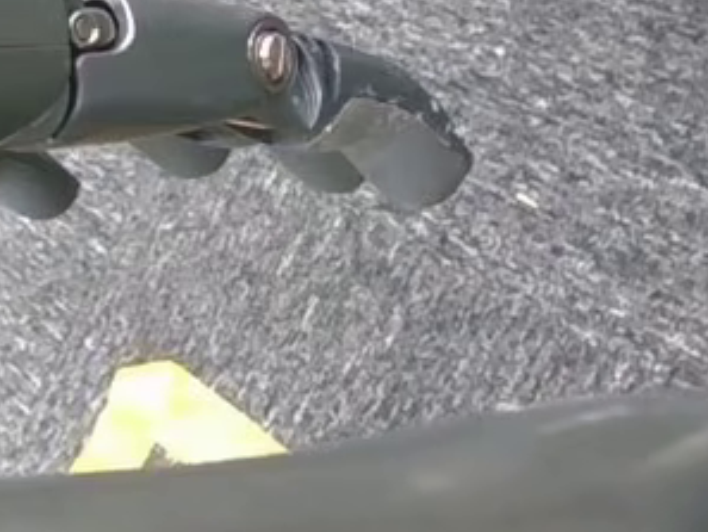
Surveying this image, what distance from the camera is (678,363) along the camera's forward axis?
2.279 feet

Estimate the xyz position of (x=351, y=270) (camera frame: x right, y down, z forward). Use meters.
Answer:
(-0.005, 0.004, 0.801)

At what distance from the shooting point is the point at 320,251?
815mm

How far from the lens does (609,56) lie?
0.738 metres

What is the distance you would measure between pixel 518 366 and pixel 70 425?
41.6 cm

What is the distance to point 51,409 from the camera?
0.927m

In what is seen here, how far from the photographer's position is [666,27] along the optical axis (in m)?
0.724

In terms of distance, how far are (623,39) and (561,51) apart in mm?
39

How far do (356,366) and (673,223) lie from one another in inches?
9.30

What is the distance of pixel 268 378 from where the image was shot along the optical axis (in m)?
0.824

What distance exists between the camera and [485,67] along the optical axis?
2.532 ft

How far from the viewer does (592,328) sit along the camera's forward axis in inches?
28.36

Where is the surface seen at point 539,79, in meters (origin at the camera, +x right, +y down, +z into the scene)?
(0.121, -0.126, 0.754)

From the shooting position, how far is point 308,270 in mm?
818

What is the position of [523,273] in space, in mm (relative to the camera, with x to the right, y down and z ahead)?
(110, 6, 745)
